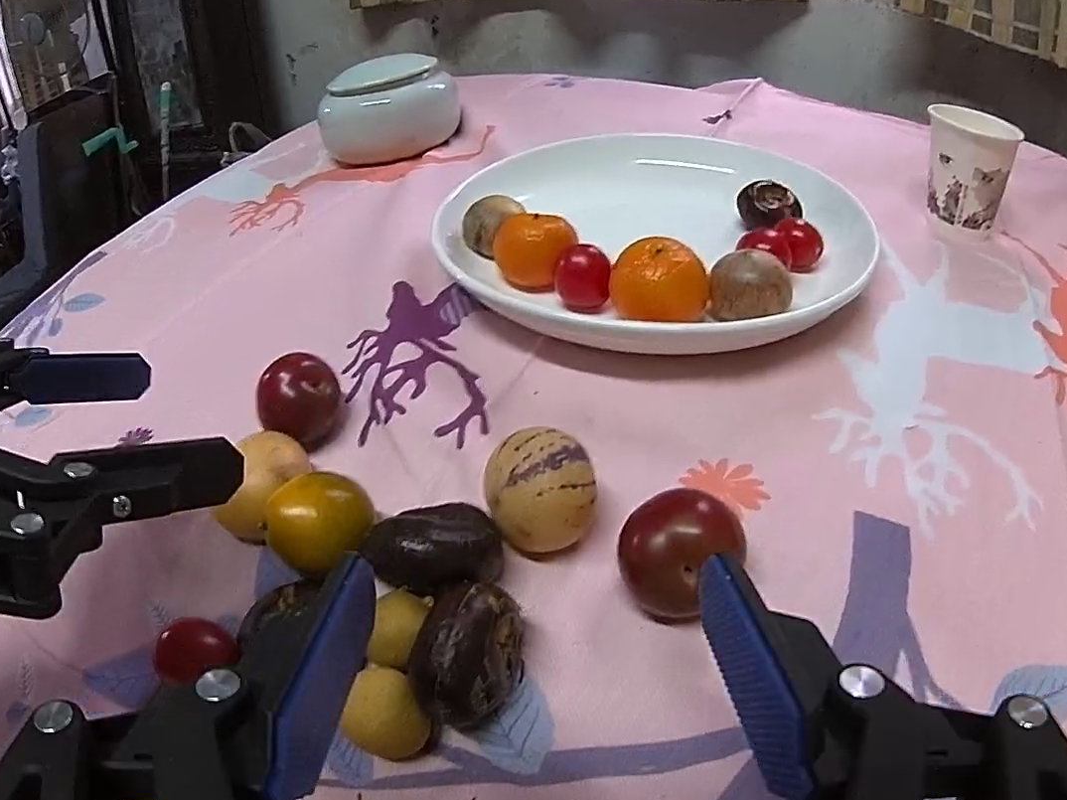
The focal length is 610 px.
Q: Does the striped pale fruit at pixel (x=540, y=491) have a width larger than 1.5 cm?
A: Yes
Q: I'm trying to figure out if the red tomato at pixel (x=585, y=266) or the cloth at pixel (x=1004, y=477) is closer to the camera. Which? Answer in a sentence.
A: The nearer to the camera, of the red tomato at pixel (x=585, y=266) and the cloth at pixel (x=1004, y=477), is the cloth.
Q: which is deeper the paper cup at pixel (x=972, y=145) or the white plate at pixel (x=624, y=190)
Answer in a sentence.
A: Between the white plate at pixel (x=624, y=190) and the paper cup at pixel (x=972, y=145), the one that lies farther from the camera is the white plate.
